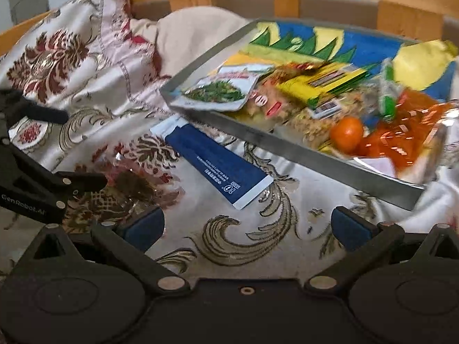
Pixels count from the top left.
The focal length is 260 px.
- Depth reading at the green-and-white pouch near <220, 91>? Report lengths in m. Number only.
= 0.302
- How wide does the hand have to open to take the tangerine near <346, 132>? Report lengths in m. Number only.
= 0.027
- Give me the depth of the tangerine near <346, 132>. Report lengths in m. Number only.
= 0.213
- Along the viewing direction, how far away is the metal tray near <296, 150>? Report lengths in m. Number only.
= 0.222
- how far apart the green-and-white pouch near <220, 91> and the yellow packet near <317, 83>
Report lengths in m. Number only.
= 0.114
